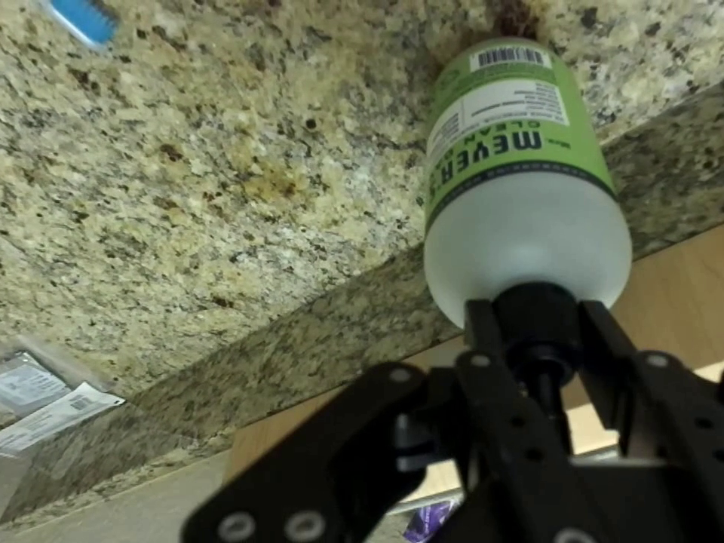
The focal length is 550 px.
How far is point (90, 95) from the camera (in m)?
0.260
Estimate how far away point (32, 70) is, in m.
0.252
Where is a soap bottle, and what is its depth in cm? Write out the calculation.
Pixel: (523, 185)
Edge pixels: (426, 190), (605, 165)
Size in pixels = √((605 − 426)² + (190 − 165)²) = 181 px
Actual size ≈ 5.9 cm
Depth = focal length × actual size ÷ size in pixels = 550 × 5.9 ÷ 181 = 17.9 cm
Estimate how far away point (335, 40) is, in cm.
23.9
